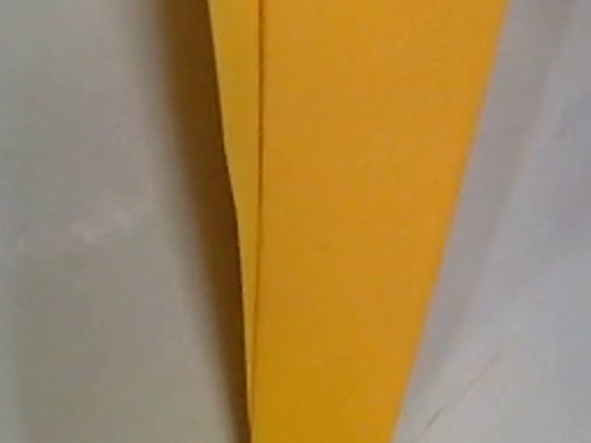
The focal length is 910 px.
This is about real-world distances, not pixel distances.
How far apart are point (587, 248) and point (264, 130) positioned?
0.066 metres

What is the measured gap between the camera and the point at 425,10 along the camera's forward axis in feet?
0.249

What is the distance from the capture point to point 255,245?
7.0 cm

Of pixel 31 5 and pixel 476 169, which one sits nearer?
pixel 31 5

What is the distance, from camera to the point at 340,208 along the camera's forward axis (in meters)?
0.076

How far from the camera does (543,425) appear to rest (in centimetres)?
12.2

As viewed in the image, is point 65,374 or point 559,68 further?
point 559,68

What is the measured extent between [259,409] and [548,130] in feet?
0.156

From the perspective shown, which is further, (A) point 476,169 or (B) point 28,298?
(A) point 476,169

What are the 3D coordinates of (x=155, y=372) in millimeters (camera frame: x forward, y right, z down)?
(67, -10, 11)

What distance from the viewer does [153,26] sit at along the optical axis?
0.059 m

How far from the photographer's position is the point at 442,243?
88mm

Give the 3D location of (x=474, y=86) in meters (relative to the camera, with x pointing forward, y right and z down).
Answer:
(0.084, 0.017, -0.013)

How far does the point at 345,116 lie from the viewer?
0.073 metres

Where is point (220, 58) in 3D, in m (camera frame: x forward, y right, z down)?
(0.061, -0.005, -0.011)

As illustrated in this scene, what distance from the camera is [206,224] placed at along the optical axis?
6.7cm

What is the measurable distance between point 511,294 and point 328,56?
0.154 ft

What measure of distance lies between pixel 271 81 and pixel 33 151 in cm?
1.8

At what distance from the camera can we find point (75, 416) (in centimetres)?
6.3
